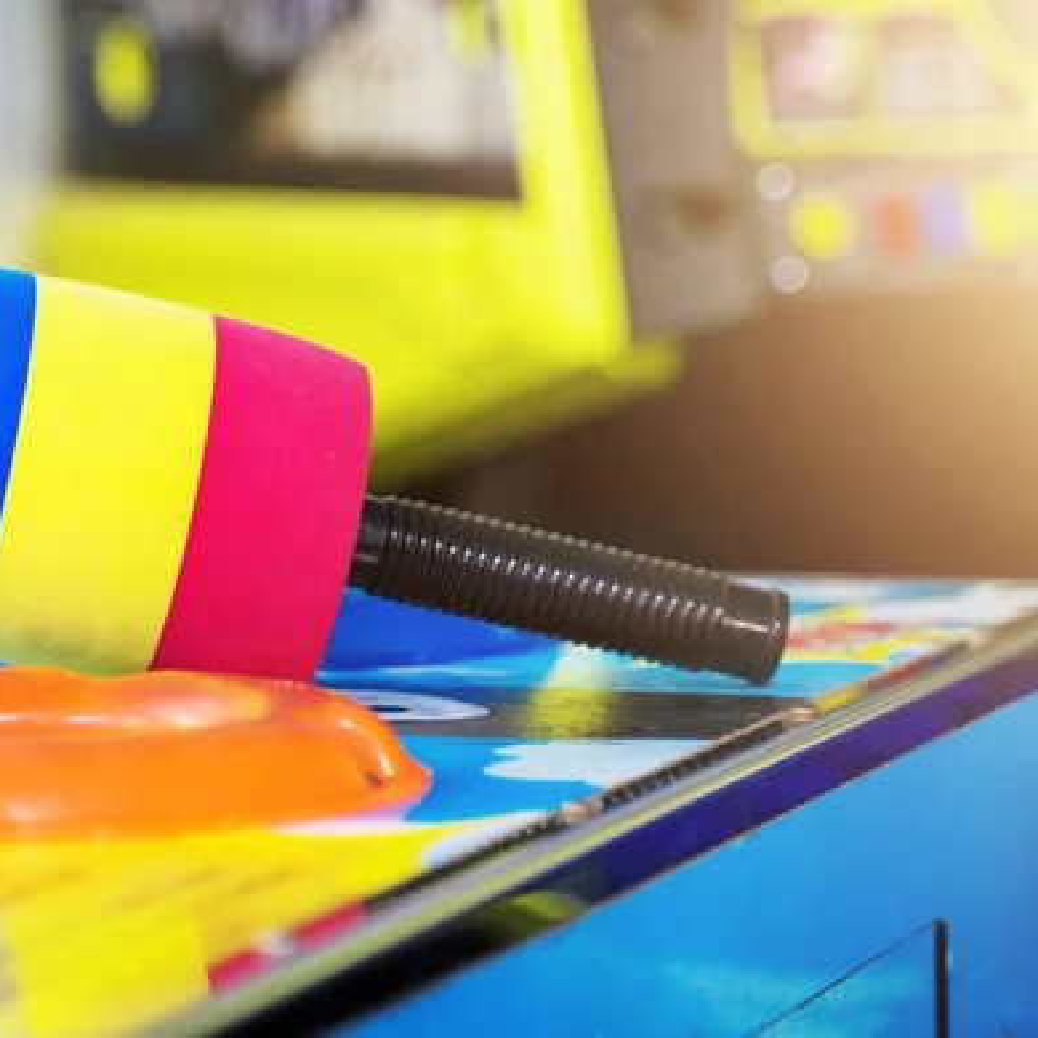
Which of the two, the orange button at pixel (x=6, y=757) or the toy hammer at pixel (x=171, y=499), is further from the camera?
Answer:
toy hammer
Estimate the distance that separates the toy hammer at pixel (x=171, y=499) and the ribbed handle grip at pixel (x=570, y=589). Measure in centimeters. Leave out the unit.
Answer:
14.1
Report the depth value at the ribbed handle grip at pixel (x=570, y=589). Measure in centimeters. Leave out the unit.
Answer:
83.0
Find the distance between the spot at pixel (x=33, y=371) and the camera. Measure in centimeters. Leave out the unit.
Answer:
73.8
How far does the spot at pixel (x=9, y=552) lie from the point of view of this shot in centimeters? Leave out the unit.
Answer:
74.0
